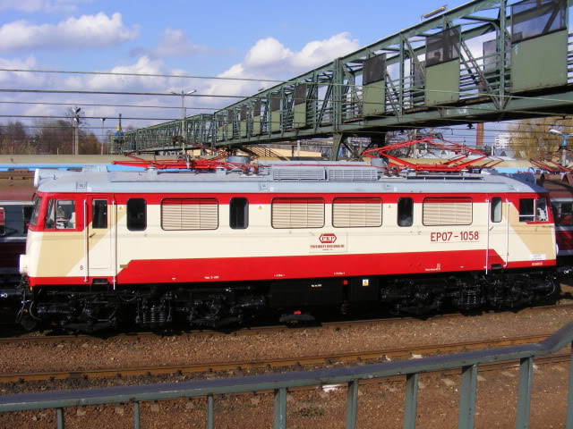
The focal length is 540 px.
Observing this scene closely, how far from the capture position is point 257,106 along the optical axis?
29.8 metres

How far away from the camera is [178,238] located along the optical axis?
11266mm

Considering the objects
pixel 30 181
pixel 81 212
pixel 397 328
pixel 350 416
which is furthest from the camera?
pixel 30 181

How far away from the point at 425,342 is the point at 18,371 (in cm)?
812

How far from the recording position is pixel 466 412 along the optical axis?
12.0 ft

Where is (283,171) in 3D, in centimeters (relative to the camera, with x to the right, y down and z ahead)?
(-7, -95, 1186)

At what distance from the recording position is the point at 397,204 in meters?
12.4

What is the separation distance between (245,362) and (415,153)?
115ft

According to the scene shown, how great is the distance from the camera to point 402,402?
8.19m

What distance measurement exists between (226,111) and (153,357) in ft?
102

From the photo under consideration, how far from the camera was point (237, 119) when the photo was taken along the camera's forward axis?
3678 centimetres

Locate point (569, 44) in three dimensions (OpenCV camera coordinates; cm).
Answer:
(616, -371, 1183)

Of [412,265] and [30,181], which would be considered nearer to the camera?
[412,265]

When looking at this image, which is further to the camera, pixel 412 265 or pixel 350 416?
pixel 412 265

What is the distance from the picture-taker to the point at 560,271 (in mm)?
15305

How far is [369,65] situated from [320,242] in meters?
8.78

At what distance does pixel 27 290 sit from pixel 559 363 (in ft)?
33.9

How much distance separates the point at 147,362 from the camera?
33.9 ft

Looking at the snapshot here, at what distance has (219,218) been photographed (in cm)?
1145

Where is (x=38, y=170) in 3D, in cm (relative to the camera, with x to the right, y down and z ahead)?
(-556, -100, 1221)

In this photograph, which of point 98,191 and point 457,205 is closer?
point 98,191

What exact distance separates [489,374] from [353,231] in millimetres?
4134

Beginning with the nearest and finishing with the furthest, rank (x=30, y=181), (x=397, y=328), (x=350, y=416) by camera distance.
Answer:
(x=350, y=416) < (x=397, y=328) < (x=30, y=181)
